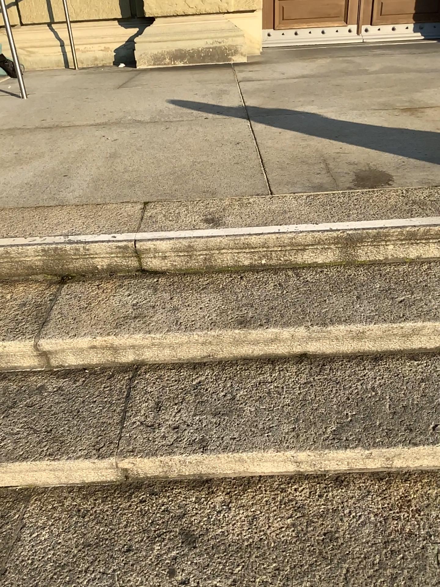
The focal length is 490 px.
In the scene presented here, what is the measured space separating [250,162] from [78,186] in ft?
2.51

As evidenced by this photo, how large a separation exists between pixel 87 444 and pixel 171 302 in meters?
0.48

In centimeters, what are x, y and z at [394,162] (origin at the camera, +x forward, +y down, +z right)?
(210, -54, 76)

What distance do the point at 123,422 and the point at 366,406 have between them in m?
0.64

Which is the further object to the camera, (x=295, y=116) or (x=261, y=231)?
(x=295, y=116)

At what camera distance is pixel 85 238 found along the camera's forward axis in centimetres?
155

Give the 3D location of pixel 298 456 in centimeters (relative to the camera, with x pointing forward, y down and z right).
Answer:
(117, 41, 19)

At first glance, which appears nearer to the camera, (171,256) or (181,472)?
(181,472)

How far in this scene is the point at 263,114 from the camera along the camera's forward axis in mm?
3062

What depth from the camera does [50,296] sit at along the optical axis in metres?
1.56

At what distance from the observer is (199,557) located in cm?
109

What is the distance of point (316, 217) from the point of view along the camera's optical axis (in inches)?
64.6

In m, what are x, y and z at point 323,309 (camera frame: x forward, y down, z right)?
(1.42, 0.07, 0.30)

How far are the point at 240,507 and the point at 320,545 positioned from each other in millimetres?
205

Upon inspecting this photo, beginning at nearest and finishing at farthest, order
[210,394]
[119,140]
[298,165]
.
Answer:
[210,394]
[298,165]
[119,140]

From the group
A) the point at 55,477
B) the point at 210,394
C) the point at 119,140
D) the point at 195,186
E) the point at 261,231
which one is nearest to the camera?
the point at 55,477

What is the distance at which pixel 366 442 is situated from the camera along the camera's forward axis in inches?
46.2

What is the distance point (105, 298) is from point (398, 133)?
1872mm

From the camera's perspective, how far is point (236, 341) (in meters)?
1.39

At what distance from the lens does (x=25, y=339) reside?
139 centimetres

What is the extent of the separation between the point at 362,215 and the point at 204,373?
750 millimetres

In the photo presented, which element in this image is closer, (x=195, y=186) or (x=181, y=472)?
(x=181, y=472)

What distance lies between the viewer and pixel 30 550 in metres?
1.13
